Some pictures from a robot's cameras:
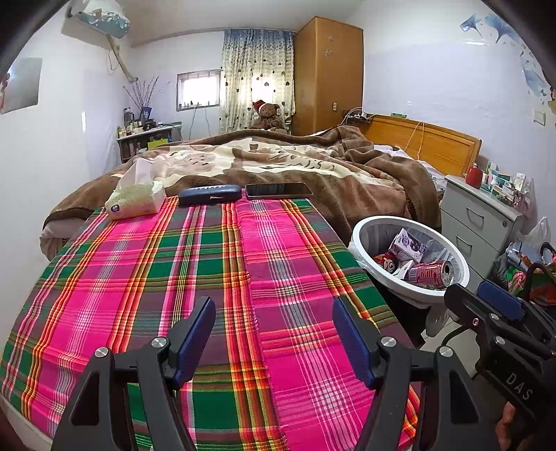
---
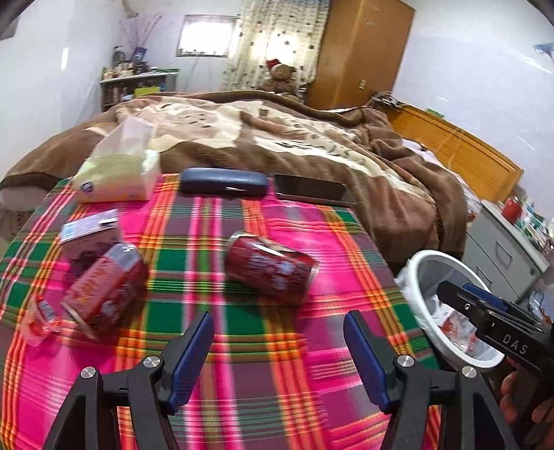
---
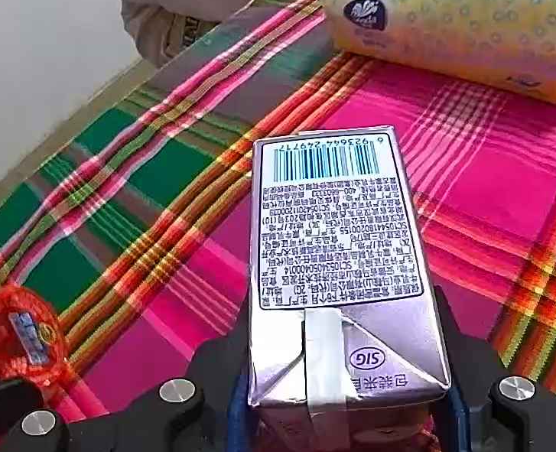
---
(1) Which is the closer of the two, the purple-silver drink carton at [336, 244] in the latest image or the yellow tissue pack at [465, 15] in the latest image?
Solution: the purple-silver drink carton
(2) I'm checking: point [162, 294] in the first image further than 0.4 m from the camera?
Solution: no
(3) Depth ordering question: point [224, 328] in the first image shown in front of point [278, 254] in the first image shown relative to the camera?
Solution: yes
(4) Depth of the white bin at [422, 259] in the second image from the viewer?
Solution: approx. 0.344 m
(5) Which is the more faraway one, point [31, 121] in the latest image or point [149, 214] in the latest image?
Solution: point [31, 121] in the latest image
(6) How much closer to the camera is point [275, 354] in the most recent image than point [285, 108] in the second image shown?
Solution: 1.314 m
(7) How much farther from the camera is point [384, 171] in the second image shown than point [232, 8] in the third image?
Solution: 0.317 m
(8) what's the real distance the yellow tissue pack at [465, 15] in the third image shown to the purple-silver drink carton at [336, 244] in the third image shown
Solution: approx. 0.150 m
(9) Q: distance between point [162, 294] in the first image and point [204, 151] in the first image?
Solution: approx. 1.286 m
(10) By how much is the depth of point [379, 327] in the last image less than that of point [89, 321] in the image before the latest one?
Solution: 0.037 m
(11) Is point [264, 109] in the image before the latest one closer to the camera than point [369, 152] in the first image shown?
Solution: no
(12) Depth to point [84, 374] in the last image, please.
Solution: approx. 0.164 m
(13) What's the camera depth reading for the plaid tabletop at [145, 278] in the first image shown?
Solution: approx. 0.257 m
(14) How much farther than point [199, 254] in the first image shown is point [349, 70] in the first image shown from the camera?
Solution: approx. 1.258 m
